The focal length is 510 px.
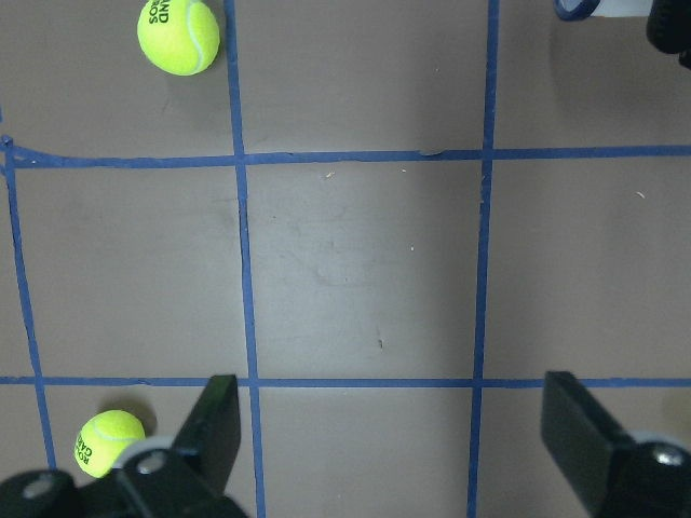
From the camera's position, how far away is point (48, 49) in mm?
476

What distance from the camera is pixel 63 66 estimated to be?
1.570 feet

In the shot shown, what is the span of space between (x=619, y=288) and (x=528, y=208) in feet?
0.411

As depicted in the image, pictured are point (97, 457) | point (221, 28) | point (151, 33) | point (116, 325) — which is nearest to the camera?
point (151, 33)

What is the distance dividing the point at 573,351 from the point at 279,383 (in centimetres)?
31.1

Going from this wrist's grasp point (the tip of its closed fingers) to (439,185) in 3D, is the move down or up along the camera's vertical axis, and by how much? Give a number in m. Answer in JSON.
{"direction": "up", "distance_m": 0.108}

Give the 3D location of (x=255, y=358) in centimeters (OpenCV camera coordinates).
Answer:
(-10.6, 10.9, 53.8)

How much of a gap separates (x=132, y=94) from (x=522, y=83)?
368 mm

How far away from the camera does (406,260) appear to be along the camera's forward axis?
1.666 feet

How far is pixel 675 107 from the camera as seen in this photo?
0.466 m

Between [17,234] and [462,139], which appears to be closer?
[462,139]

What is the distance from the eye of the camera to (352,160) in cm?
48.8

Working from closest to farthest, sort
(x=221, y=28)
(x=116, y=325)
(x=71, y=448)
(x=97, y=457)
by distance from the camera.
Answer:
(x=221, y=28), (x=97, y=457), (x=116, y=325), (x=71, y=448)

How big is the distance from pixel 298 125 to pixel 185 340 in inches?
10.02

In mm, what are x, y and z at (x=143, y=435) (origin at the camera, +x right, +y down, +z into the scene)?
(-227, 192, 541)

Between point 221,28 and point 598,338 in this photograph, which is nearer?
point 221,28

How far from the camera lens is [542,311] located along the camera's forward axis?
0.514 metres

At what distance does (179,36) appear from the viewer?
1.358ft

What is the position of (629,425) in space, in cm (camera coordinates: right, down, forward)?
(29.5, 18.1, 53.9)

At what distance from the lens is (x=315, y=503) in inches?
22.64

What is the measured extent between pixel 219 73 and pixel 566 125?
1.080 feet

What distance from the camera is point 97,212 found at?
0.509 m

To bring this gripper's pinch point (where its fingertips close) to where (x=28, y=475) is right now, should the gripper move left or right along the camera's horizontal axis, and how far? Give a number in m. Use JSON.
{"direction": "left", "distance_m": 0.072}

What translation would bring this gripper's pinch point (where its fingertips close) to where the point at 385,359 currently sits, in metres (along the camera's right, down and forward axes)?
(0.022, 0.070, 0.374)

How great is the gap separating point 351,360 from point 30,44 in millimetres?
439

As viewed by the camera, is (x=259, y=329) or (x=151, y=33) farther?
(x=259, y=329)

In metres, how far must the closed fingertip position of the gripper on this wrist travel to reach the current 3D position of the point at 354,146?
0.357
